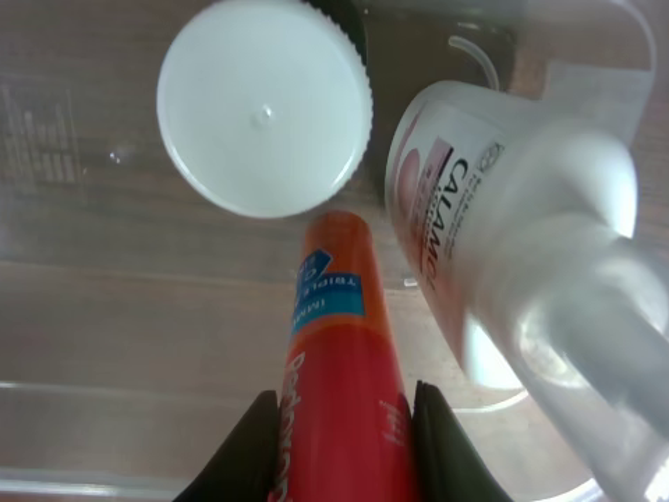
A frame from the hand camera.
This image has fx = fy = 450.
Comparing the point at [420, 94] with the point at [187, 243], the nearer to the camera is the point at [420, 94].
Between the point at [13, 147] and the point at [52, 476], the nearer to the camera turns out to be the point at [13, 147].
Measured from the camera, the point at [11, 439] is 9.3 inches away.
